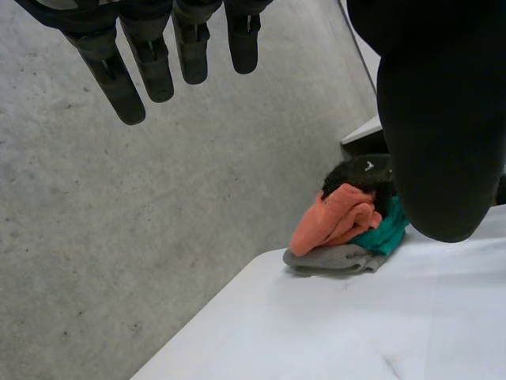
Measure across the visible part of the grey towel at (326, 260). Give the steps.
Physical size ≈ 21.3 cm
Edges: (286, 264), (383, 256)
Size in pixels = √((383 − 286)² + (264 − 256)²) = 97 px
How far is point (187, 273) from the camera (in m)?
0.787
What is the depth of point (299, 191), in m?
1.280
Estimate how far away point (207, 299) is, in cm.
81.0
